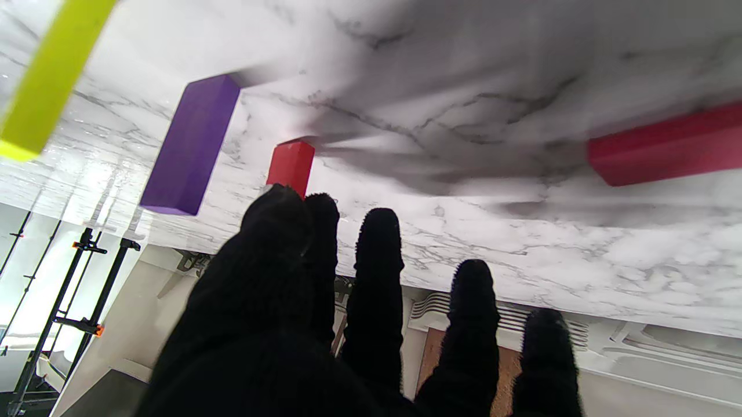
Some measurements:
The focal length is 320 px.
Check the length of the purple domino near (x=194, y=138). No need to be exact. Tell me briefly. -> 4 cm.
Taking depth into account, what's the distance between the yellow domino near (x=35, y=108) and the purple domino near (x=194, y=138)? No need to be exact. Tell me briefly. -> Roughly 3 cm in a straight line.
